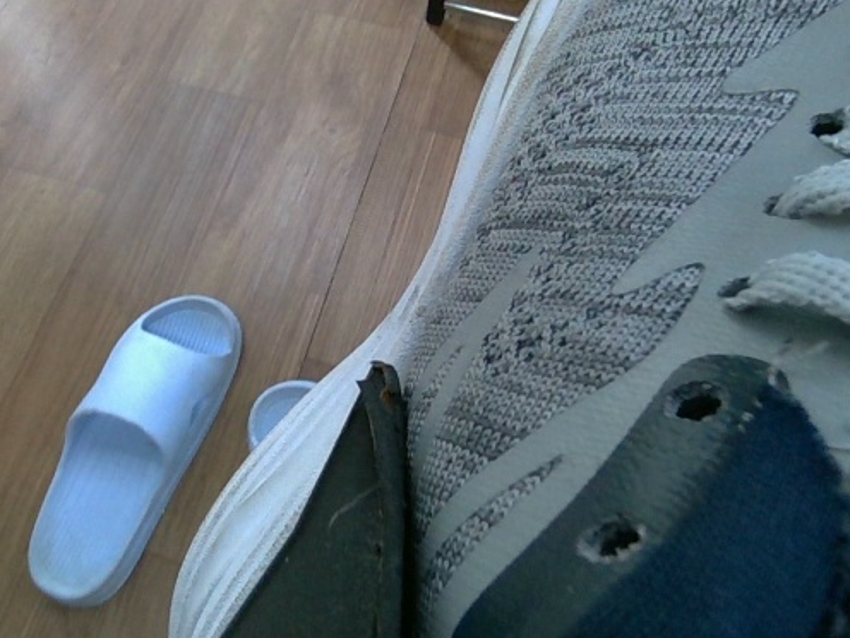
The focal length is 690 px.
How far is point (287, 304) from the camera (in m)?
0.589
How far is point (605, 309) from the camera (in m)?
0.077
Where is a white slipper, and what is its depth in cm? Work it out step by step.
Position in the image: (134, 434)
Endpoints: (72, 415), (182, 474)
Apparent size = sqrt((182 - 72)^2 + (474 - 415)^2) = 125 px
Real size ≈ 9.9 cm
Distance = focal length * real size / apparent size = 690 * 9.9 / 125 = 54.6 cm
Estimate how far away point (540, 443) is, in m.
0.071
